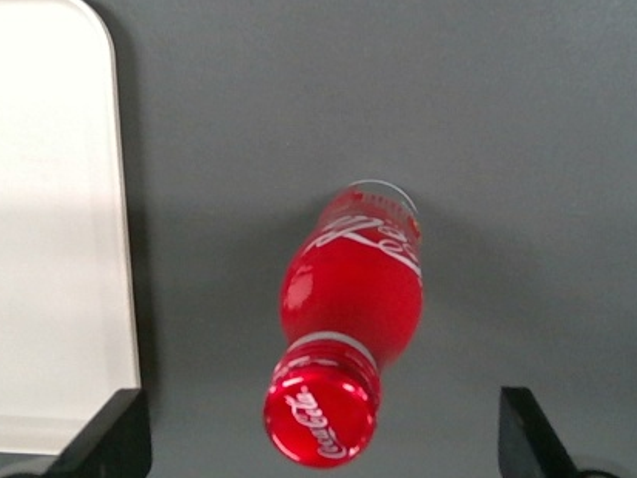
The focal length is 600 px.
The gap from the gripper tips to the bottle at (x=350, y=293) is around 4 centimetres.
